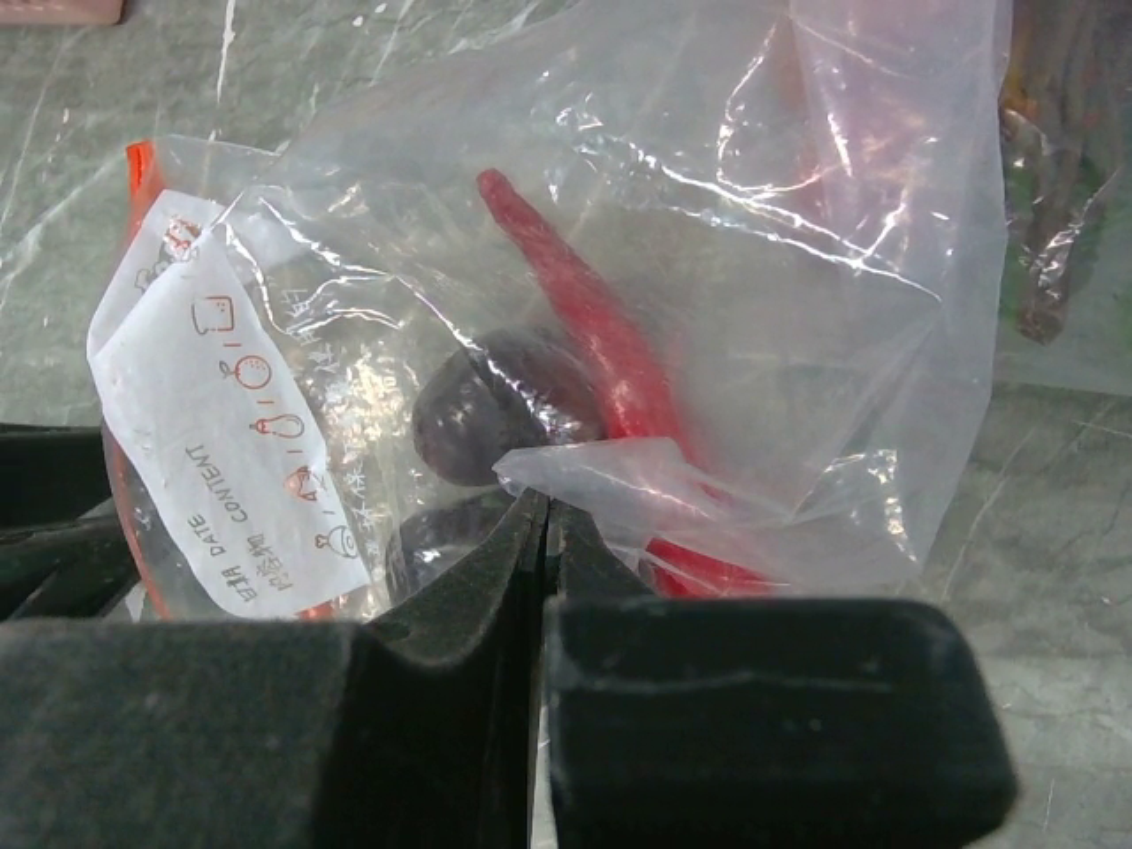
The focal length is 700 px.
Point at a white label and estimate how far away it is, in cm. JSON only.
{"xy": [206, 411], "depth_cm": 17.3}
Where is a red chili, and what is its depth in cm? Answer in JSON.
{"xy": [630, 381], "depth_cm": 19.6}
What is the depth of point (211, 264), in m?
0.174
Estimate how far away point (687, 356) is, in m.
0.199
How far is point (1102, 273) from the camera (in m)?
0.165
